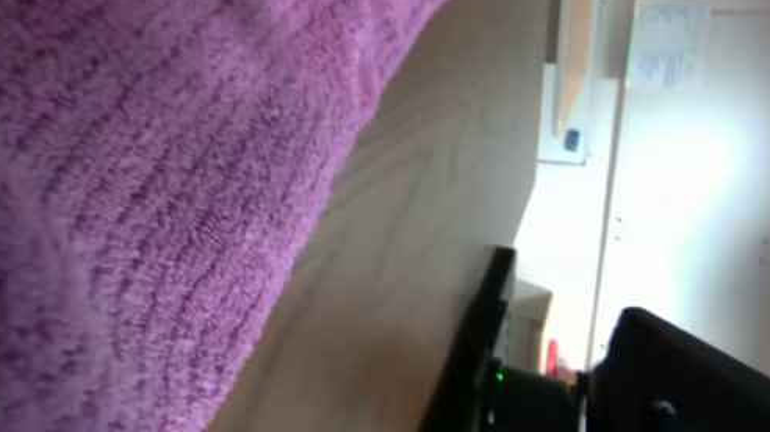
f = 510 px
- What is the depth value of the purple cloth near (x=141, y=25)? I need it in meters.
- 0.100 m or so.
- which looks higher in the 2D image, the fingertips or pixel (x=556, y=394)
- The fingertips are higher in the 2D image.
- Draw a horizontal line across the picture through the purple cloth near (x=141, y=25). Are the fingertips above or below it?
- The fingertips appear below the purple cloth near (x=141, y=25) in the picture.
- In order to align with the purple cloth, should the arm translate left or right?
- That's left.
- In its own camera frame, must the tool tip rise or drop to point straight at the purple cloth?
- Shift up, then it points at the purple cloth.
